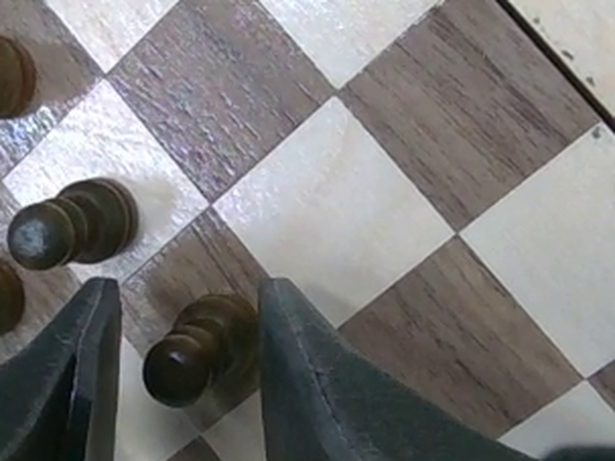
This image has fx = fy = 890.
Need depth of the board located at column 561, row 49 from the camera.
1. 142 mm 2. 95 mm
1. 142 mm

I'd like the distance from the camera to the dark pawn located at column 208, row 350.
1. 234 mm 2. 144 mm
2. 144 mm

Could you work out the distance between the spot at pixel column 108, row 262 and the board located at column 561, row 49?
1. 41 mm 2. 86 mm
2. 86 mm

How far is the spot at pixel column 90, row 1 from where the picture was taken?
1. 279 mm 2. 87 mm 3. 48 mm 4. 156 mm
4. 156 mm

